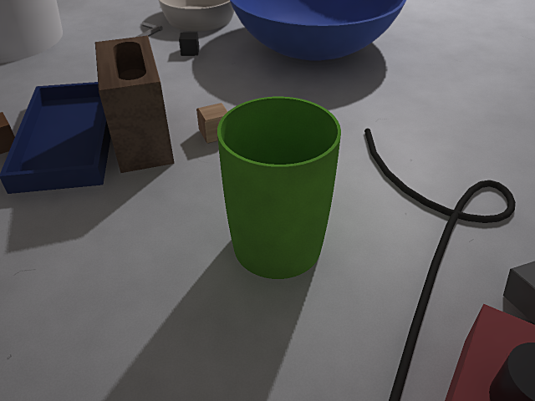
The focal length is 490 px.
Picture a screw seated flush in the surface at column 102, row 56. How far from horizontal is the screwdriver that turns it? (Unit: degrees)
About 90°

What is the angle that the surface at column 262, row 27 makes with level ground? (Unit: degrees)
About 66°

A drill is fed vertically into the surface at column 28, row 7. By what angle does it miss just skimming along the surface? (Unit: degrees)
About 5°

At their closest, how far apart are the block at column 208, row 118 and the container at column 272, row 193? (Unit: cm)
About 8.8 centimeters

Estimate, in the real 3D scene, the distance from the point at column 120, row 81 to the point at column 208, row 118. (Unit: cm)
About 7.3 centimeters

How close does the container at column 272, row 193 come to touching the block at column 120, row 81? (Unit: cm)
About 7.9 centimeters

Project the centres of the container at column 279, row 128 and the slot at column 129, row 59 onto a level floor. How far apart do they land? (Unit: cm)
About 15.1 centimeters

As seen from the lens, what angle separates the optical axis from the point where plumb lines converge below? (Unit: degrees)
About 48°

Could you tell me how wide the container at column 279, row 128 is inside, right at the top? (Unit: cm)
About 5.8 centimeters

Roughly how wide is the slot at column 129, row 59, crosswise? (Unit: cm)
About 1.9 centimeters

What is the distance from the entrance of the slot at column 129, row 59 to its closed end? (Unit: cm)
About 2.2 centimeters

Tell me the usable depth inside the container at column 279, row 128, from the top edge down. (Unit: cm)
About 8.2 centimeters

